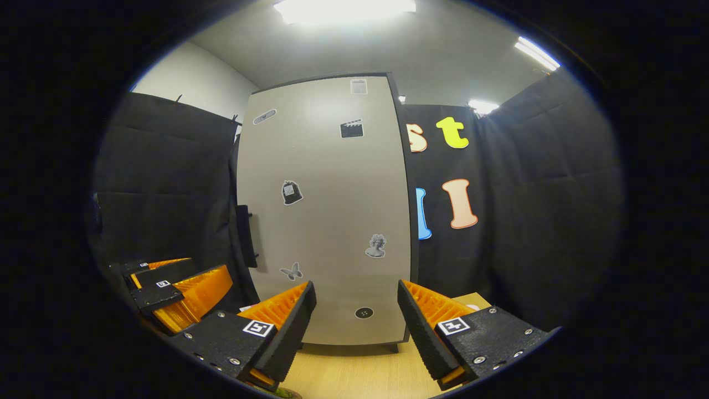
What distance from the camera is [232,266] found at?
750 mm

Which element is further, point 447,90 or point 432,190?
point 447,90

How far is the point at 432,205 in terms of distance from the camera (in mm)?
903

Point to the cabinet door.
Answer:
(327,216)

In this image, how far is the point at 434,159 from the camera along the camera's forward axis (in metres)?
0.97

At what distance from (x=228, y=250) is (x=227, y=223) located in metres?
0.17

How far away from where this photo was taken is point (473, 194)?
860mm

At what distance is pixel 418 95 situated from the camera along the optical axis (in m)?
1.23

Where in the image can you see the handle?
[245,235]

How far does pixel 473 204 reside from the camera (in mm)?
848

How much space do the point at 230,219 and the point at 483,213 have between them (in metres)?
1.44

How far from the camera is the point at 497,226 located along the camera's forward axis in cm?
75.3

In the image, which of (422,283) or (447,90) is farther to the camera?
(447,90)

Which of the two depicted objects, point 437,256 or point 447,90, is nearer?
point 437,256

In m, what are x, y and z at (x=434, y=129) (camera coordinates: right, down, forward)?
(0.538, -0.567, 1.018)

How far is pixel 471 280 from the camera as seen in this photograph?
755 millimetres

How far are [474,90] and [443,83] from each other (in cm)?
32.8

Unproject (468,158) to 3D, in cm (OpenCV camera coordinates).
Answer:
(72.2, -32.7, 92.2)

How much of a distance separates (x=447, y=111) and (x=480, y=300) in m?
1.40
